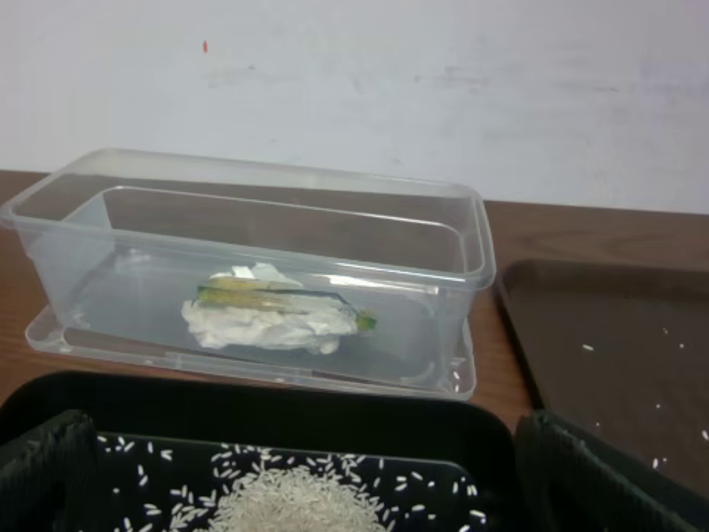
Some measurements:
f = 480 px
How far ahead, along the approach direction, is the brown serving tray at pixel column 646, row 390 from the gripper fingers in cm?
18.4 centimetres
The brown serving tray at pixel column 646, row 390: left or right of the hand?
right
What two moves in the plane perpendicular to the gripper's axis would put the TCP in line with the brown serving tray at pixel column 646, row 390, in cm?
23.2 centimetres to the right, 14.6 centimetres down
